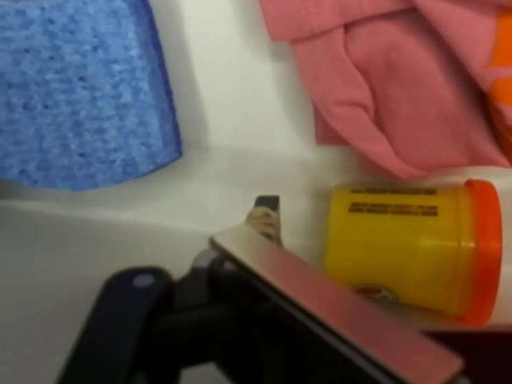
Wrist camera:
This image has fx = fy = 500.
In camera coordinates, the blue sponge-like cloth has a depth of 15.5 cm.
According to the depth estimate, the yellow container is 16.6 cm from the camera.
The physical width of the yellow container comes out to 5.7 cm.
